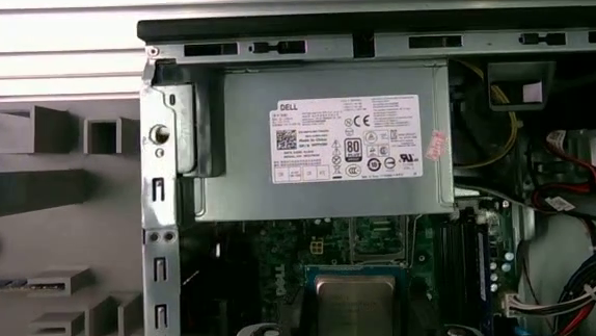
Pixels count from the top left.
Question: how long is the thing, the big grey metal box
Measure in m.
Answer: The estimated length of the big grey metal box is 0.12 m.

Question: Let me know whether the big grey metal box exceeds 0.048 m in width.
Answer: yep

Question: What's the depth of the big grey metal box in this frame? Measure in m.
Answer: Seen from the camera, the big grey metal box lies at a depth of 0.21 m.

